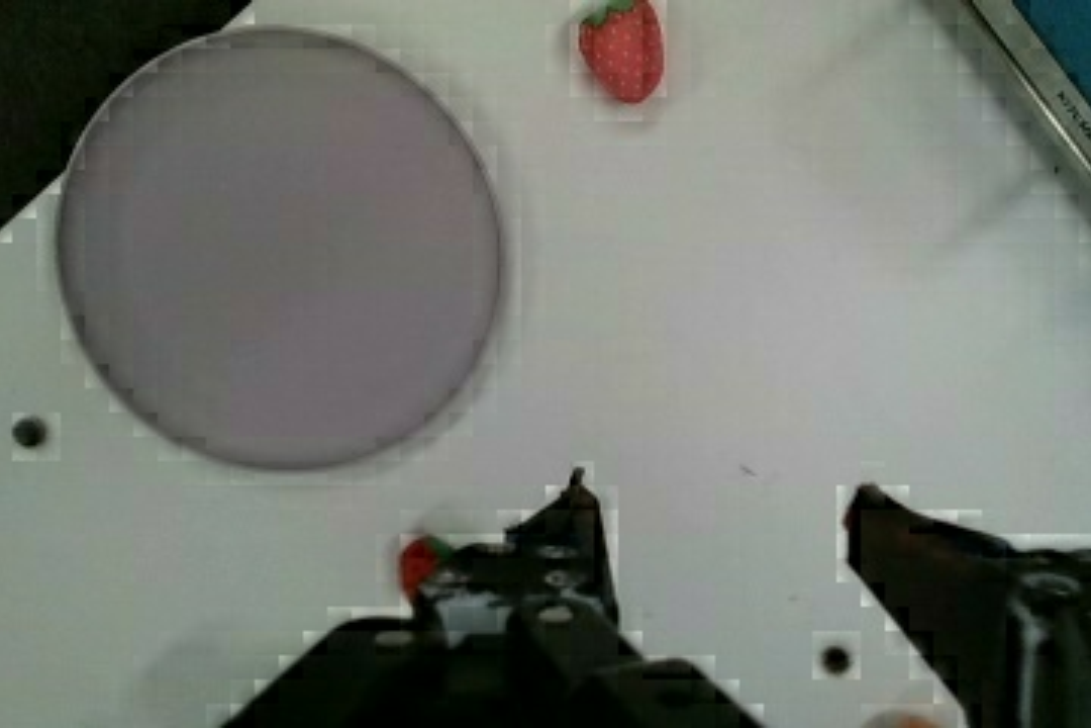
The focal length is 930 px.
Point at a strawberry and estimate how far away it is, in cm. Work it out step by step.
Pixel: (622, 50)
Edges: (580, 53), (662, 53)
Apparent span = 662 - 580 = 82 px
Actual span ≈ 4.5 cm
Depth = focal length * actual span / apparent span = 930 * 4.5 / 82 = 51.0 cm
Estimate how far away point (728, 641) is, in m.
0.523
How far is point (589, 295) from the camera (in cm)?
53.0
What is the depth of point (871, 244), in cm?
53.7
